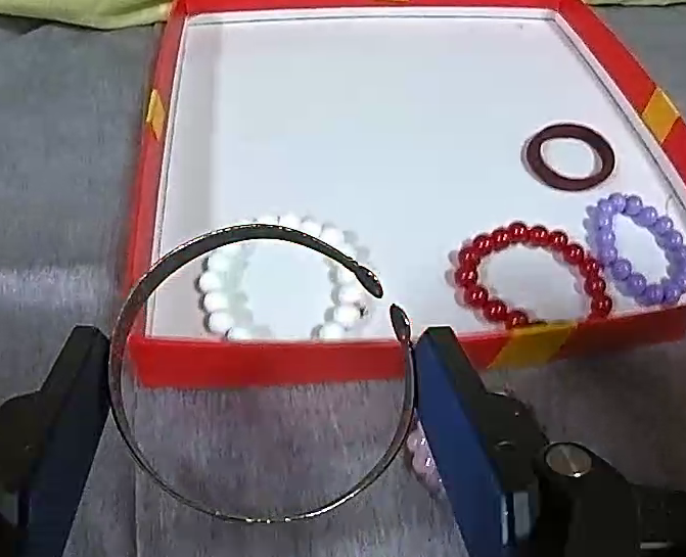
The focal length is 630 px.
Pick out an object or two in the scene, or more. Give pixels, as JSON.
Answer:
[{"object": "open silver bangle", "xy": [258, 515]}, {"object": "dark maroon ring bangle", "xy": [540, 157]}, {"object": "white bead bracelet", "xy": [338, 239]}, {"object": "red bead bracelet", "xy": [473, 283]}, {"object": "purple bead bracelet", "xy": [605, 232]}]

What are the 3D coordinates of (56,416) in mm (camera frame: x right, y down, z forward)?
(-42, 22, 87)

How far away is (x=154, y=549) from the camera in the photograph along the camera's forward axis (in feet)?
0.571

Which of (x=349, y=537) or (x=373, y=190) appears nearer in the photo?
(x=349, y=537)

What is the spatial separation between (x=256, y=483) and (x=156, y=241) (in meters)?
0.106

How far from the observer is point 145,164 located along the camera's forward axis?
242 millimetres

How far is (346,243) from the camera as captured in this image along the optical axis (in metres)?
0.248

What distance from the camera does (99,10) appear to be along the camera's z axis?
348 mm

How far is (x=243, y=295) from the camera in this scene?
0.232 meters

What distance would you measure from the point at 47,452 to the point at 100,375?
3.0cm

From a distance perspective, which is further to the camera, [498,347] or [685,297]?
[685,297]

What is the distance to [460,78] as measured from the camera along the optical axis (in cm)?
33.8

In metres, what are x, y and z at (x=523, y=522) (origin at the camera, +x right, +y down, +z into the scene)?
(0.025, 0.033, 0.077)

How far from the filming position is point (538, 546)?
0.251 feet

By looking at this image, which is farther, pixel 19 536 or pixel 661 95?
pixel 661 95

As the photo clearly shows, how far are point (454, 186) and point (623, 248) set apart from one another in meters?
0.083

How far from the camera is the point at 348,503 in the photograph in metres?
0.190

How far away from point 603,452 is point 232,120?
226 millimetres
